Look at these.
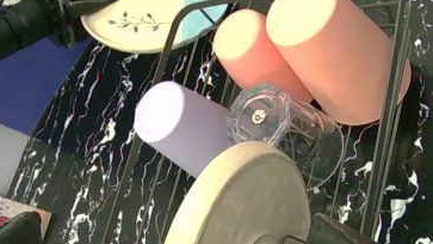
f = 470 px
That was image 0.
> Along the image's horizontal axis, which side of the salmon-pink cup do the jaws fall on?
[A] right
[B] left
B
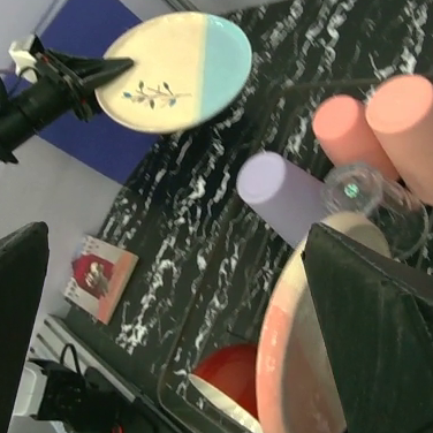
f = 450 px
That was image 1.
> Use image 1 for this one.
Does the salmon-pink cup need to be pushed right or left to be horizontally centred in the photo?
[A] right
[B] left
B
